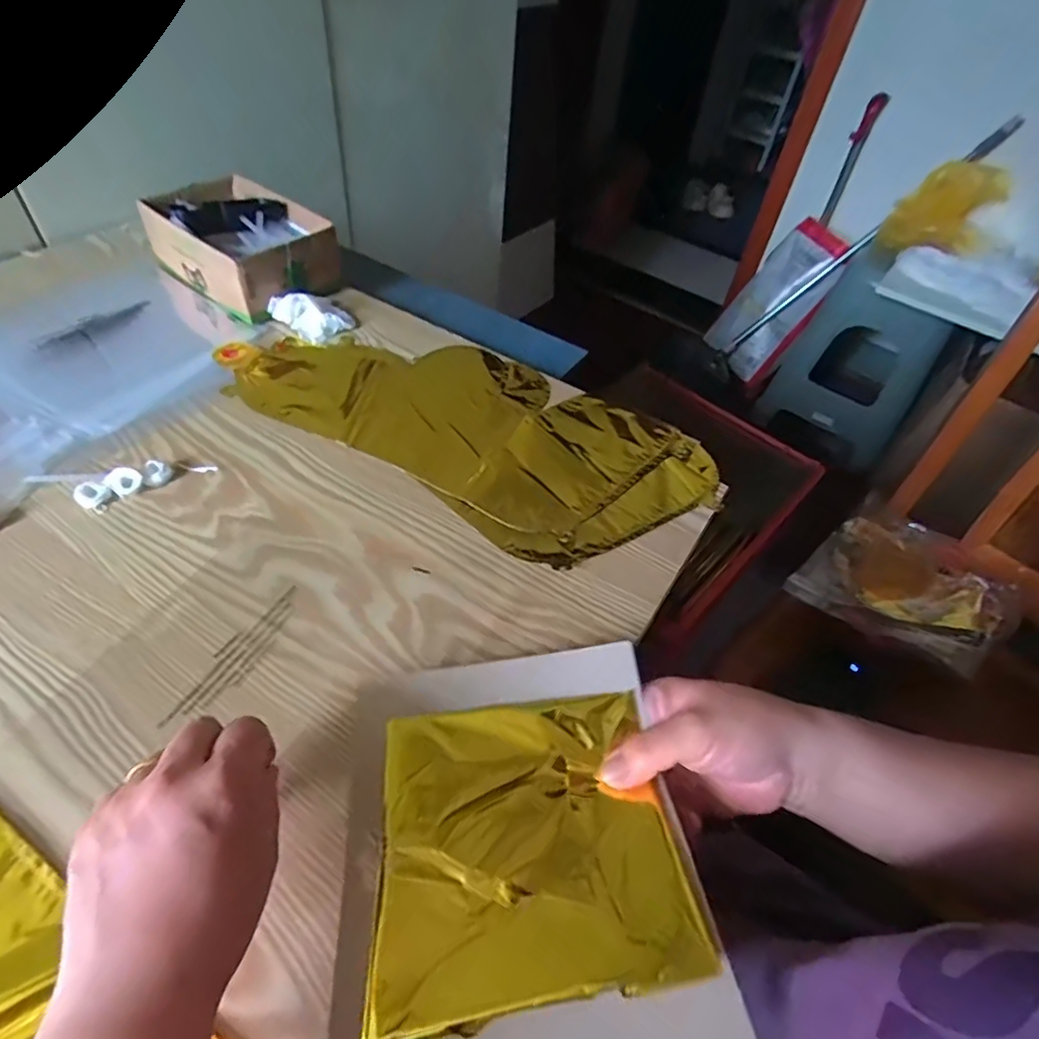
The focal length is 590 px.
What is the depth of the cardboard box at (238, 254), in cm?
65.5
